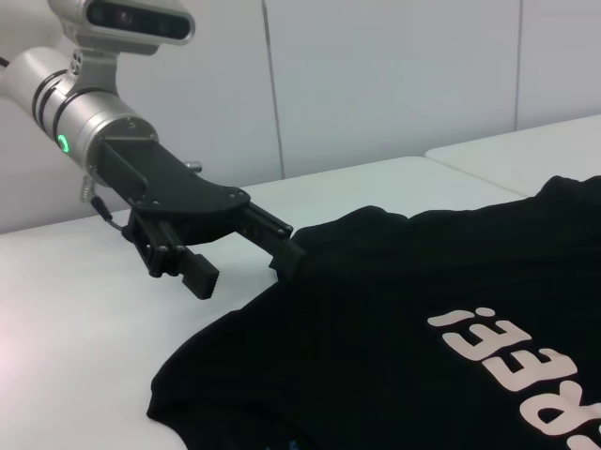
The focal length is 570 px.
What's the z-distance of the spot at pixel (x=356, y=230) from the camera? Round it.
59 centimeters.
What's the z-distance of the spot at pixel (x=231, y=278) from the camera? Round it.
53 centimeters.
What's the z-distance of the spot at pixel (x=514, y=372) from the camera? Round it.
36 centimeters.
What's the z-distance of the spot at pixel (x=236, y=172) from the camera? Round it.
81 centimeters.
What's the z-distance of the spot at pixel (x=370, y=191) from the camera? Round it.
72 centimeters.
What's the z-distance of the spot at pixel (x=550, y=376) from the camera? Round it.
36 centimeters.
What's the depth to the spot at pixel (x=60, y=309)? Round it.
51 centimeters.
